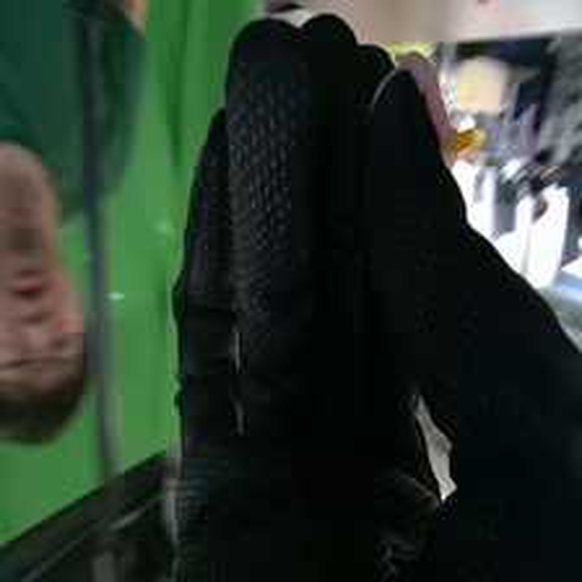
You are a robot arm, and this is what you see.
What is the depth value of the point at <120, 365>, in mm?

1312 millimeters

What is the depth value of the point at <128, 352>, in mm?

1305 millimeters

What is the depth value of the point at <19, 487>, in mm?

1181 millimeters

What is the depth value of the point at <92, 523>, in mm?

2782 millimeters

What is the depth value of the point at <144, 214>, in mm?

1161 millimeters

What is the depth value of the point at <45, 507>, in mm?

1270 millimeters

